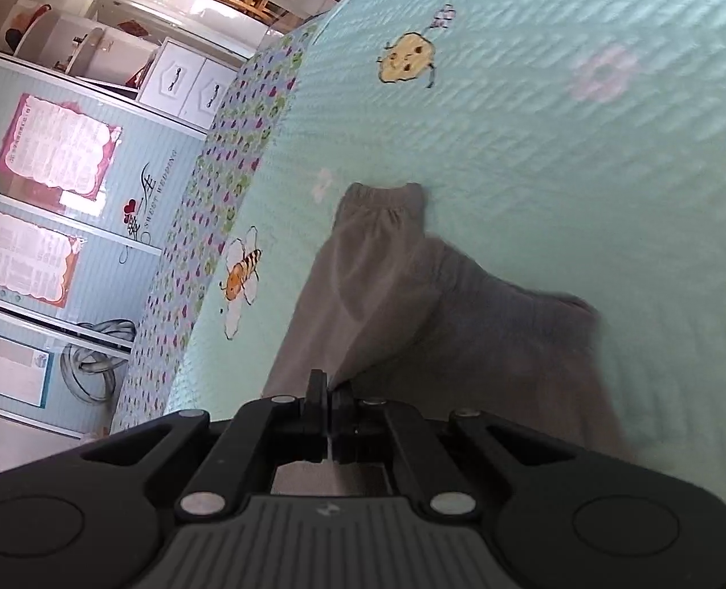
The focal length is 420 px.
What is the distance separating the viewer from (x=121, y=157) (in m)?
1.94

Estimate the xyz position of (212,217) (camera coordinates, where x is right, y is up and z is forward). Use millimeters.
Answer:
(-334, 171, 898)

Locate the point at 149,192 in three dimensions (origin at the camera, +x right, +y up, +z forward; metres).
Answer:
(-1.165, 0.557, 2.077)

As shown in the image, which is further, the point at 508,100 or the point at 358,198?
the point at 358,198

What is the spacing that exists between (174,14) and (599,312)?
4286 millimetres

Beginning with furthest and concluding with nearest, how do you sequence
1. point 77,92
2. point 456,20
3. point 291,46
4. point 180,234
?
point 77,92 > point 180,234 > point 291,46 > point 456,20

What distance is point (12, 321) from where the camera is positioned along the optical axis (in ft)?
6.14

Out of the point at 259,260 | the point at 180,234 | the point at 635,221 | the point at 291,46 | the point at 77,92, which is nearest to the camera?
the point at 635,221

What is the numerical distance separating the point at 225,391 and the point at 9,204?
7.092 feet

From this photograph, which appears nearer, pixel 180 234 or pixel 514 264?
pixel 514 264

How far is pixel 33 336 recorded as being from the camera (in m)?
1.96

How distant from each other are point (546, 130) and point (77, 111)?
7.681 ft

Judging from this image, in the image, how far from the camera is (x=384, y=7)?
483 mm

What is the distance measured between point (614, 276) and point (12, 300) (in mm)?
2725

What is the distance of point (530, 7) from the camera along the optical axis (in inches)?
10.95

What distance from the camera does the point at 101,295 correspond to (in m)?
2.14

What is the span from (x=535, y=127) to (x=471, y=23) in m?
0.16

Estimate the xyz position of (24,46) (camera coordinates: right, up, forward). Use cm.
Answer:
(-184.5, 137.4, 148.4)

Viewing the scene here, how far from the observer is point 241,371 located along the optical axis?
0.53 meters

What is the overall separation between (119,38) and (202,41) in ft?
4.32

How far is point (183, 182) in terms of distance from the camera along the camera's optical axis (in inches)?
84.35

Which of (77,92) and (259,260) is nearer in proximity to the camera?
(259,260)

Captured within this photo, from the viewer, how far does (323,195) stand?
47.5cm
